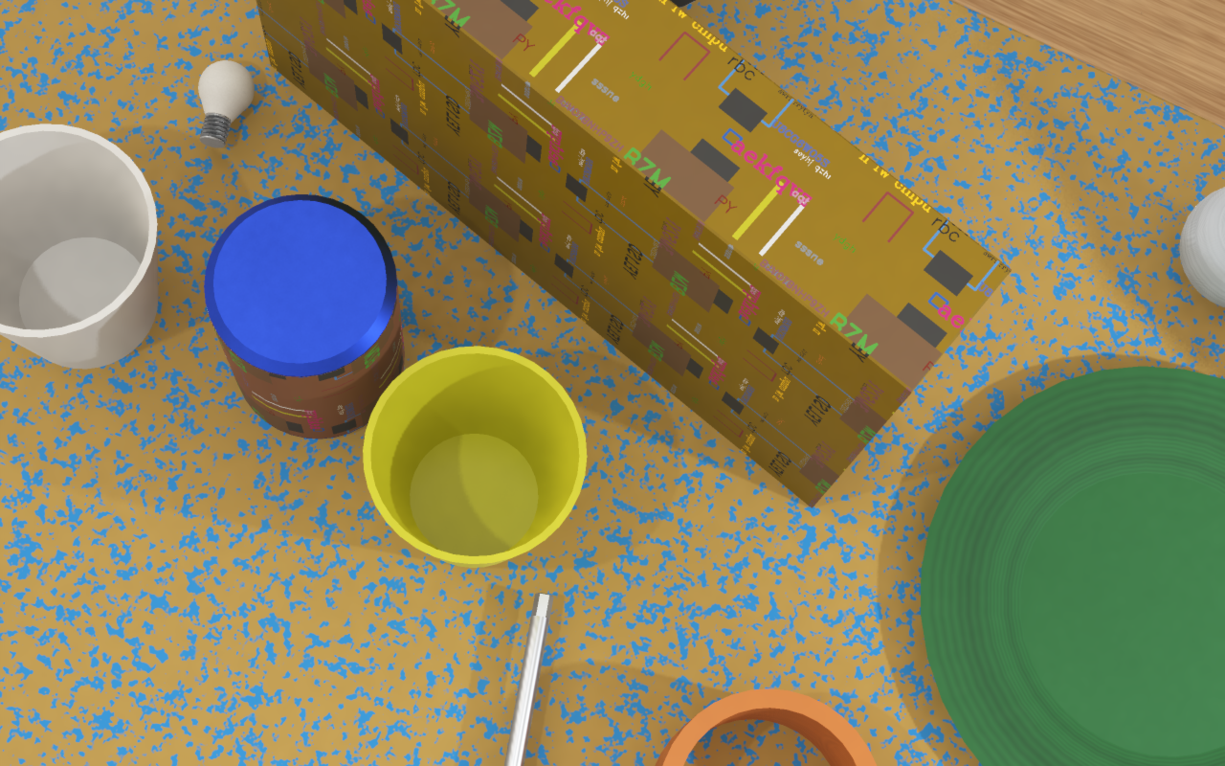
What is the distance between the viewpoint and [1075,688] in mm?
839

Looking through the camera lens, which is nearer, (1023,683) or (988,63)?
(1023,683)

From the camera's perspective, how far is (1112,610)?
0.850 m

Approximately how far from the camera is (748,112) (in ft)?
2.255

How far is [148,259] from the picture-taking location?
0.766 m

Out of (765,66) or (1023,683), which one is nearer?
(1023,683)

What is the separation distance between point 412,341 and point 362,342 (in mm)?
115

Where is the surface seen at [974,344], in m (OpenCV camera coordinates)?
(0.163, -0.017, 0.881)

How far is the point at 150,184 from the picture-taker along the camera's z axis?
0.872 m

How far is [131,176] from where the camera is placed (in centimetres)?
78.0

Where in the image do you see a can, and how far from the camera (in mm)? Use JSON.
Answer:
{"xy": [306, 313], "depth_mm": 748}

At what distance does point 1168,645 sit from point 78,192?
0.505 m

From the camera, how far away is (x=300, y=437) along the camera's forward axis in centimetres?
84.3

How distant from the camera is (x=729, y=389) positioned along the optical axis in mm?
801

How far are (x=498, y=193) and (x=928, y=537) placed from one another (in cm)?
23.6

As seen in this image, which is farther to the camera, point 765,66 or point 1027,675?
point 765,66

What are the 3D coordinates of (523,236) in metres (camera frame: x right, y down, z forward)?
(-0.038, -0.062, 0.832)

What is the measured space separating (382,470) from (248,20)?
24.3cm
